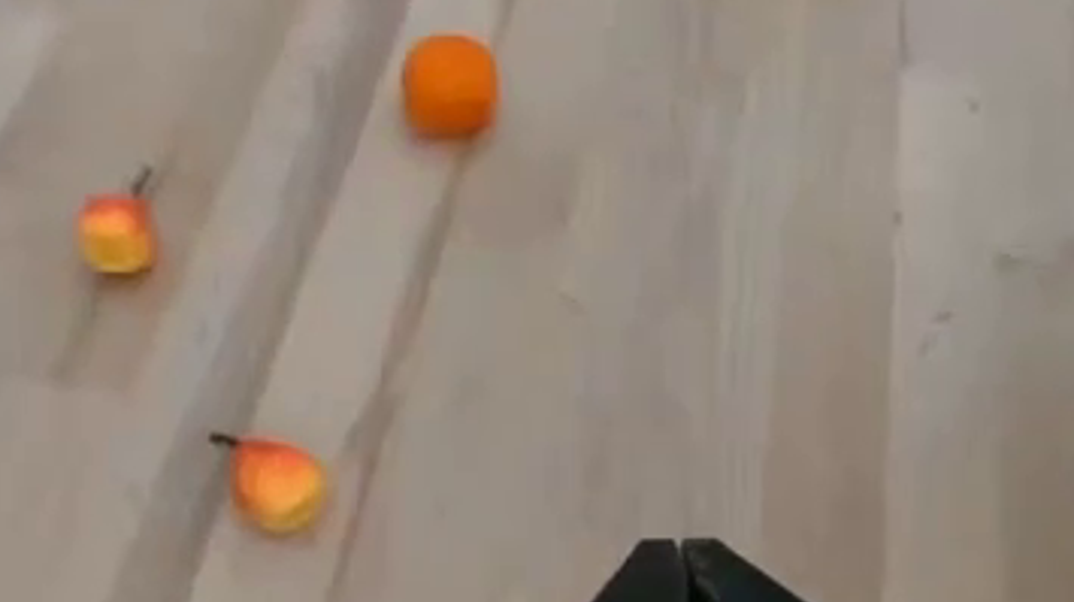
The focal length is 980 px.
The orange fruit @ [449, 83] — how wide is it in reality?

1.5 inches wide.

